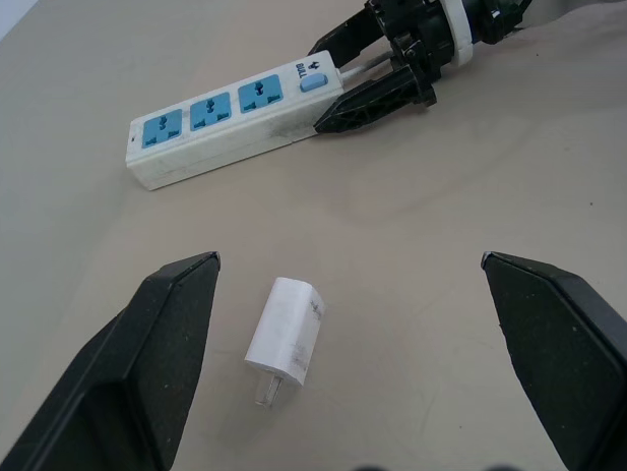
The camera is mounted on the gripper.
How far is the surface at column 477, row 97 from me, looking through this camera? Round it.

0.28 m

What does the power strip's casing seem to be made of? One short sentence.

It seems to be made of plastic.

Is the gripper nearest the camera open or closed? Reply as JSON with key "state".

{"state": "open"}

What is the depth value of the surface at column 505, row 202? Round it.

0.24 m

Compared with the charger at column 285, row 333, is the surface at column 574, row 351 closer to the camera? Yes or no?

yes

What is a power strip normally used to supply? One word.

Electricity

